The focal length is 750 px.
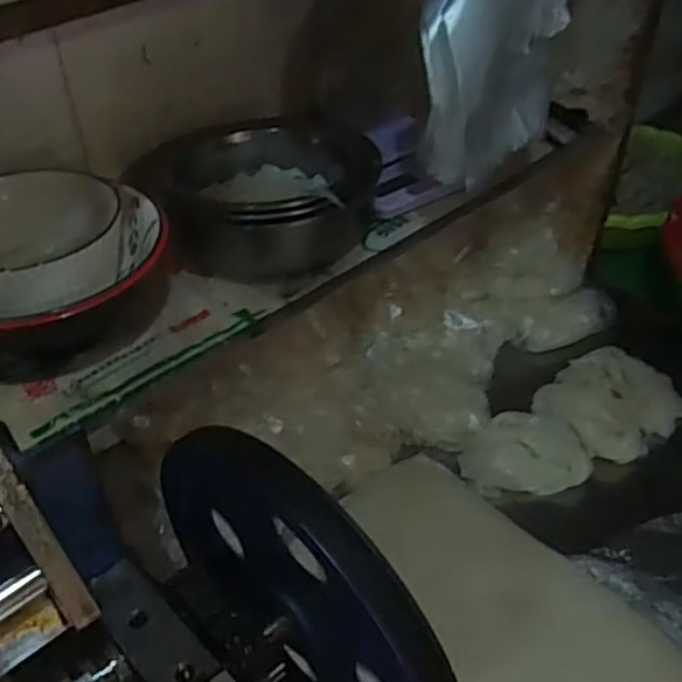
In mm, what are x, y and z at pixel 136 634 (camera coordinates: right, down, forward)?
(-98, 141, 349)

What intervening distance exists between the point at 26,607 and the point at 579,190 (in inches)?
34.16

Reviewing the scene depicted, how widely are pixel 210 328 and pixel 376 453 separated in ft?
0.944

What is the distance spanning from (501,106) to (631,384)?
15.69 inches

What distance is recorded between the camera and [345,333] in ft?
3.021

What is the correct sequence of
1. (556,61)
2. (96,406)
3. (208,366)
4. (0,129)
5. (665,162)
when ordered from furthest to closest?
(665,162) > (556,61) > (208,366) > (0,129) > (96,406)

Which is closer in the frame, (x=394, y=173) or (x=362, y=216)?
(x=362, y=216)

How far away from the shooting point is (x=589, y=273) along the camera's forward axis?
3.479 feet

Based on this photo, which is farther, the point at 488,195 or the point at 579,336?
the point at 579,336

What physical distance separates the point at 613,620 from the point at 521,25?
0.517 metres

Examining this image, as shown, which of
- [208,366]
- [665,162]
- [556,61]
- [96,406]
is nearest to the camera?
[96,406]

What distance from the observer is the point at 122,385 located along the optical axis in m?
0.574

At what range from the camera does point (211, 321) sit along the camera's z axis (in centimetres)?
63.4

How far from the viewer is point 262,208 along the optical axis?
25.03 inches

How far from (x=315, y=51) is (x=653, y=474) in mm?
578

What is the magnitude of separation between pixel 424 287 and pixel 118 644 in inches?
26.61

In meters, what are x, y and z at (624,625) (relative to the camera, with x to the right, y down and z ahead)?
(0.247, 0.250, 0.672)

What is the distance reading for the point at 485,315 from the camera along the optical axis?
3.281ft

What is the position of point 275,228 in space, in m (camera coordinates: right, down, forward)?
(-0.058, -0.096, 0.648)

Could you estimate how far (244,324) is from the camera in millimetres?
638

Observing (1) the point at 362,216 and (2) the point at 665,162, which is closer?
(1) the point at 362,216

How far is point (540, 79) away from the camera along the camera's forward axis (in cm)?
71.2

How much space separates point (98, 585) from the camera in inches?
14.35
